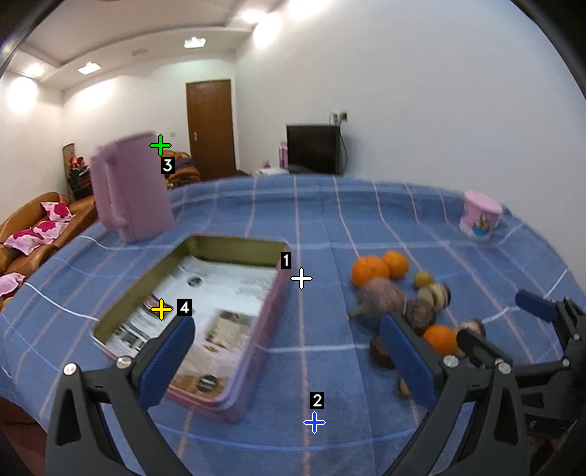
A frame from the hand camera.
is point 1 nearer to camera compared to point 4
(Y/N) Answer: N
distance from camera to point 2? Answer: 0.127 m
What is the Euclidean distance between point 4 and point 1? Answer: 0.175 m
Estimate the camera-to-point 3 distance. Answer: 3.296 m
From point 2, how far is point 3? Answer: 4.436 m
